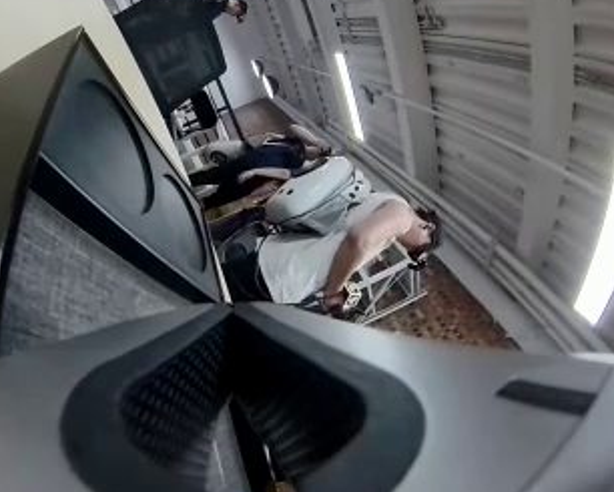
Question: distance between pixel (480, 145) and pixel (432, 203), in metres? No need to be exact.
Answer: 1.0m

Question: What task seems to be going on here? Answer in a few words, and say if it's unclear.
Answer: People in a workspace; exact task unclear

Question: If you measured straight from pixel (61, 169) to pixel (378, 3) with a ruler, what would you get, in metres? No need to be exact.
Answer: 3.2m

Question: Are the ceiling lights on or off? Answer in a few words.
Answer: They are on

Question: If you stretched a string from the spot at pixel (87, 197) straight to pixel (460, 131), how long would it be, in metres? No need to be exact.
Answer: 3.5m

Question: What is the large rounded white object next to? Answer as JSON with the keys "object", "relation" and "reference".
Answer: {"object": "large rounded white object", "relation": "next to", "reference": "person in a light short-sleeved top"}

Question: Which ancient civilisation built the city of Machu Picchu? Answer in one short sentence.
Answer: Machu Picchu was built by the Inca.

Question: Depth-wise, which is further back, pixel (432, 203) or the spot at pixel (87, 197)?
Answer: pixel (432, 203)

